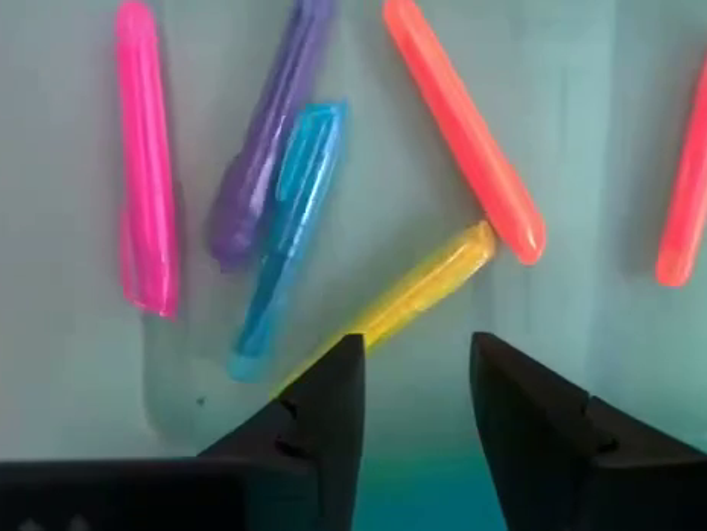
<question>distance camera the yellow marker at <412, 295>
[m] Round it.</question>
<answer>~0.15 metres</answer>
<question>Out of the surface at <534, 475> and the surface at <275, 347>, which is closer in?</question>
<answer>the surface at <534, 475></answer>
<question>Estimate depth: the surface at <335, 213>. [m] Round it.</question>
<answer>~0.16 metres</answer>
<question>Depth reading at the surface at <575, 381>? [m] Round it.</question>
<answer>~0.17 metres</answer>
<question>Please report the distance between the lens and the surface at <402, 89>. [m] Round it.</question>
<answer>~0.15 metres</answer>
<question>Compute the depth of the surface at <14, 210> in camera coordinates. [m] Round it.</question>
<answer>~0.15 metres</answer>
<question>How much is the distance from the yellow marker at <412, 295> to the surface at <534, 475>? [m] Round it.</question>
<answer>~0.09 metres</answer>
